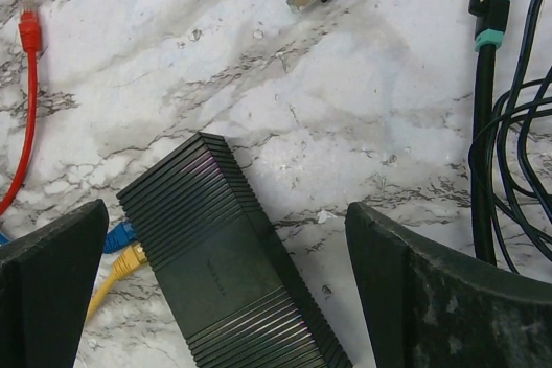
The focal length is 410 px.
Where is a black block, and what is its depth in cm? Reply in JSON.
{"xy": [237, 293], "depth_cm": 20.2}
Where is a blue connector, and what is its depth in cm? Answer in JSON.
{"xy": [119, 235], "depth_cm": 24.7}
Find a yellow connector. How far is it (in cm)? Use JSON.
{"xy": [117, 270], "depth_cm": 24.6}
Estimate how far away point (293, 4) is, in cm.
22.4
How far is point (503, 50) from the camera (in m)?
0.186
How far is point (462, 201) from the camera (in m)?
0.189
